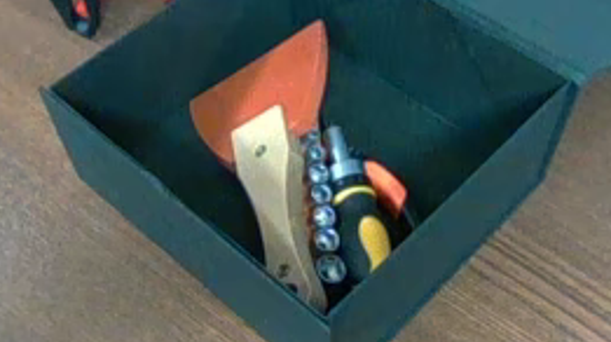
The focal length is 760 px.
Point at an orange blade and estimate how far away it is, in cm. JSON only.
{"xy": [284, 76], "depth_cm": 43.4}
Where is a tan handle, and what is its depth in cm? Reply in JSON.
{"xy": [270, 158], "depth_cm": 40.7}
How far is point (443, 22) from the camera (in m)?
0.411
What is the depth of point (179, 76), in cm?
44.7
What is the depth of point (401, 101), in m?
0.472
